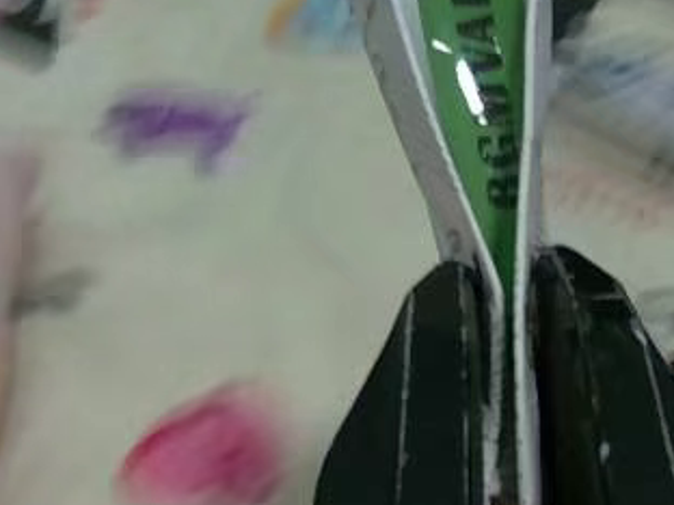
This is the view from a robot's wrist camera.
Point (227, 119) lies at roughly 27 inches from the camera.
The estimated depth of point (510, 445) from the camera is 3 inches.
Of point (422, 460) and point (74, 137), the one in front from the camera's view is point (422, 460).
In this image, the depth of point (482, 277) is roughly 4 inches.
